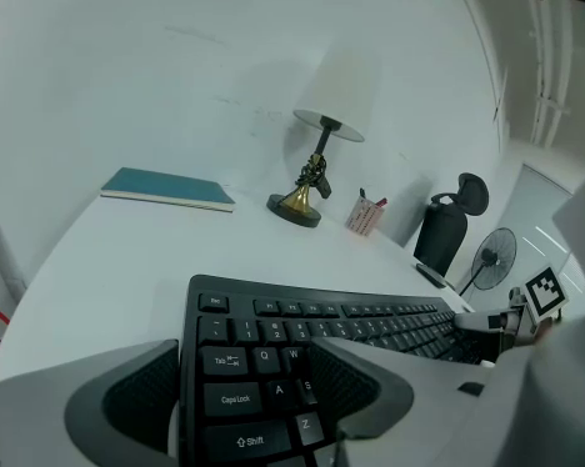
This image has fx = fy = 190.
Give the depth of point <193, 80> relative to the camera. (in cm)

27.8 cm

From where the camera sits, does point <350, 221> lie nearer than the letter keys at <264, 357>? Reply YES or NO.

NO

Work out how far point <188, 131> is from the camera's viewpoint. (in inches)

12.6 in

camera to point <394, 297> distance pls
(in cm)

17.1 cm

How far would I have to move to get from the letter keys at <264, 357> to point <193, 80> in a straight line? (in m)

0.446 m

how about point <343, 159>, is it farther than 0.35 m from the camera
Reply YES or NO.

YES

